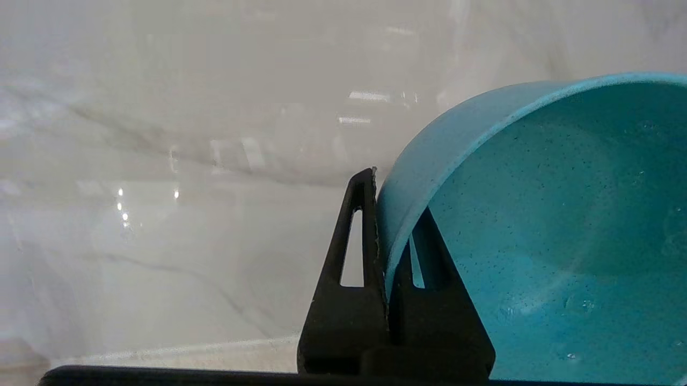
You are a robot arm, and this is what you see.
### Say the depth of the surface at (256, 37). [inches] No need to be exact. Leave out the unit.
14

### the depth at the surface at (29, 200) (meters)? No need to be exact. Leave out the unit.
0.36

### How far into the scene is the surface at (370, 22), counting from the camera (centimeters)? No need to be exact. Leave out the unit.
38

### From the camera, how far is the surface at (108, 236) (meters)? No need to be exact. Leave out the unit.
0.39

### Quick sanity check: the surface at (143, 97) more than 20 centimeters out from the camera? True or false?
True.

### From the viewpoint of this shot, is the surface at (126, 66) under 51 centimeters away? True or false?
True.

